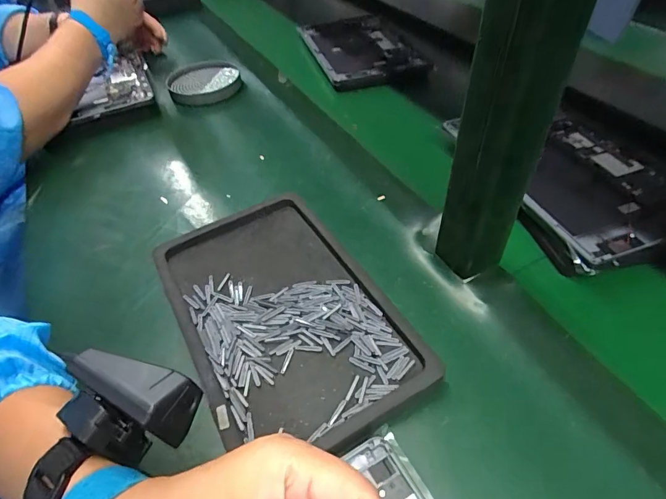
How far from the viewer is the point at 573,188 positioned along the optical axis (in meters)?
0.434

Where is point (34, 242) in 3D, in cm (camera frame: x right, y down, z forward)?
(-36.1, -0.9, 51.0)

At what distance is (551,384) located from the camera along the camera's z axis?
1.014 ft

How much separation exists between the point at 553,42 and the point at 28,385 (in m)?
0.357

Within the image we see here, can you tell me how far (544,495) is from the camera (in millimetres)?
261

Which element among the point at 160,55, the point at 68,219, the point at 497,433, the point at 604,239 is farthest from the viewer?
the point at 160,55

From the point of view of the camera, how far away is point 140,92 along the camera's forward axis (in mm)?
629

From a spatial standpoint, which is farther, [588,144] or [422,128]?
[422,128]

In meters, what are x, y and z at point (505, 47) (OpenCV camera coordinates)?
(0.098, -0.115, 0.241)

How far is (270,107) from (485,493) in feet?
1.790

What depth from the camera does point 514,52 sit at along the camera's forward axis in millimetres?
239

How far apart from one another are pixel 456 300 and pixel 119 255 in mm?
330

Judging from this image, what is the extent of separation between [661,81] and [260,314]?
65.0cm

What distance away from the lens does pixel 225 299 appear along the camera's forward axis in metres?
0.367

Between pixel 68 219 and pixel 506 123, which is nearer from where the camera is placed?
pixel 506 123

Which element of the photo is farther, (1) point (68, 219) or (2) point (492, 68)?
(1) point (68, 219)

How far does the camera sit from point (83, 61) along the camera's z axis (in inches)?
24.38

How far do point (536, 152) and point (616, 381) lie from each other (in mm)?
179

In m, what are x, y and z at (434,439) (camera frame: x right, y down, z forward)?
(0.069, 0.130, 0.289)

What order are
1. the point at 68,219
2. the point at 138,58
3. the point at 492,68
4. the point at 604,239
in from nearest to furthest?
the point at 492,68 < the point at 604,239 < the point at 68,219 < the point at 138,58

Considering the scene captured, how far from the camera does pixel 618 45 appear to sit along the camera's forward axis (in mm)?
671

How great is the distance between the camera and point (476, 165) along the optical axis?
300 millimetres

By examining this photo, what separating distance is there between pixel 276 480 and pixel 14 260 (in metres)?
0.676
